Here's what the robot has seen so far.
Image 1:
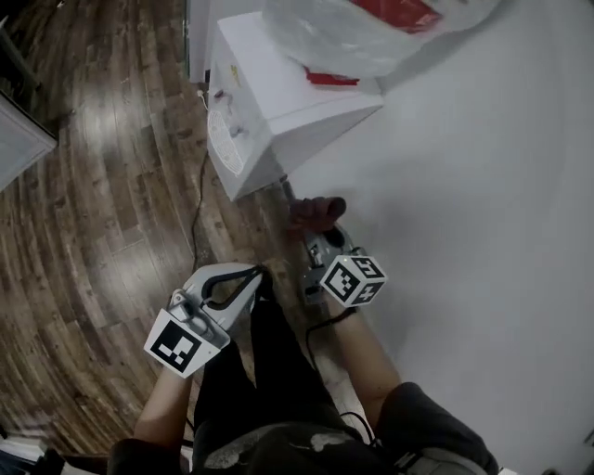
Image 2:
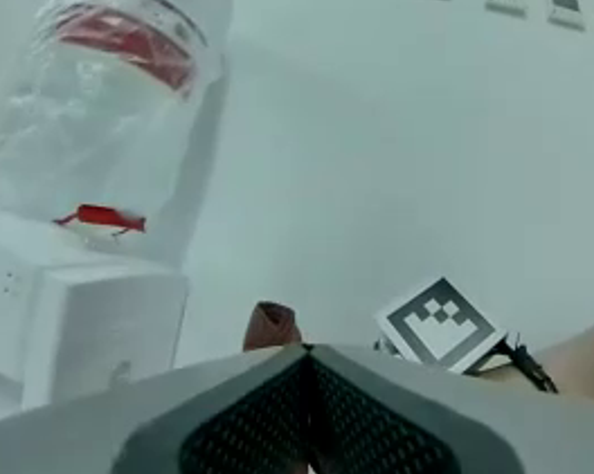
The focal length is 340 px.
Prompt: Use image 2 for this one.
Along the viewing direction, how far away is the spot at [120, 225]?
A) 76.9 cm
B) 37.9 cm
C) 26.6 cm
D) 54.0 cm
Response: B

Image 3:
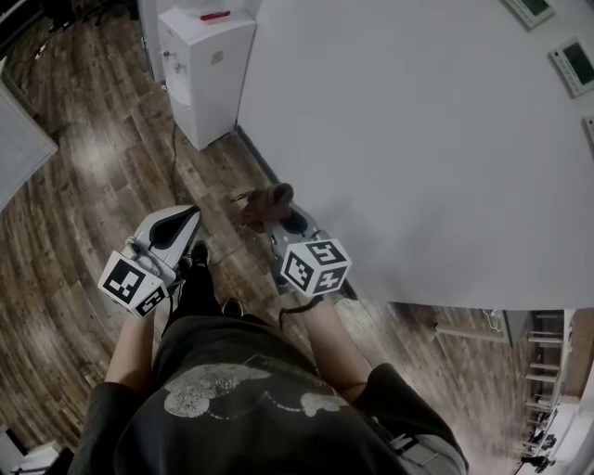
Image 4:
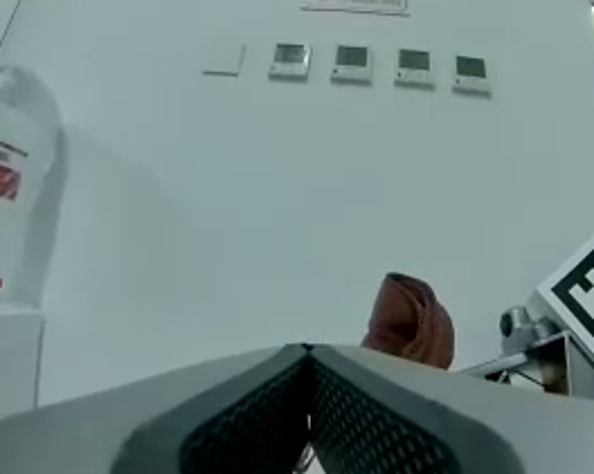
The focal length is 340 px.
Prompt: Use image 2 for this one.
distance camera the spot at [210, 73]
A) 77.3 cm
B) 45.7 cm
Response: B

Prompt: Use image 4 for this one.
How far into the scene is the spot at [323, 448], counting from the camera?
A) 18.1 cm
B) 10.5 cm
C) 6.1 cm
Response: B

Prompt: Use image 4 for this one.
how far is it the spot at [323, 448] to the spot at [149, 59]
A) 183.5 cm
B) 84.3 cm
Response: B

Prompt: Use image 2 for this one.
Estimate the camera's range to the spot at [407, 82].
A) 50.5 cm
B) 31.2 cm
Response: A

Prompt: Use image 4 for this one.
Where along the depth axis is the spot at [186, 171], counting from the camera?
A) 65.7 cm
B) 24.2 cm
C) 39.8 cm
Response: A

